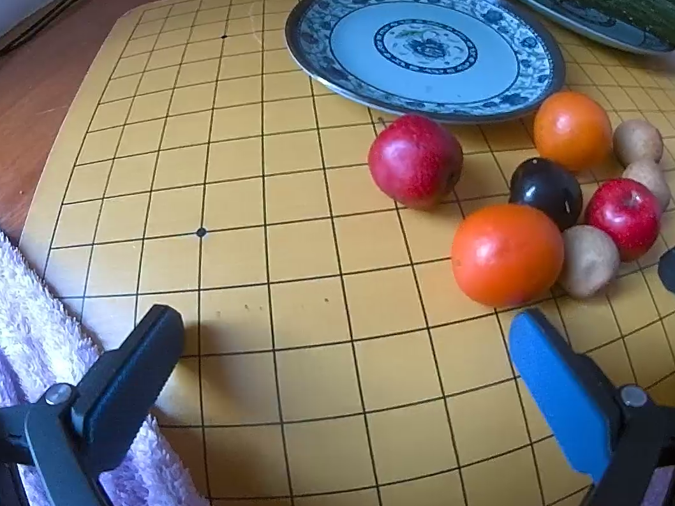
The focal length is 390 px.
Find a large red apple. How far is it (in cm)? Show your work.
Location: (413, 159)
Opposite edges: (378, 136), (453, 186)
Apparent size = √((453 - 378)² + (186 - 136)²) = 90 px
Physical size ≈ 3.0 cm
Distance = focal length × physical size / apparent size = 390 × 3.0 / 90 = 13.0 cm
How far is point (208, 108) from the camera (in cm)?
17.4
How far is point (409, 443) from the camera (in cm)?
9.4
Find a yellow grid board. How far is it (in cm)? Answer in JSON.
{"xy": [353, 412], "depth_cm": 10.0}
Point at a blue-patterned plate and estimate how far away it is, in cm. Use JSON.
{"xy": [442, 50], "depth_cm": 19.7}
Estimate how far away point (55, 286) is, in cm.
11.8
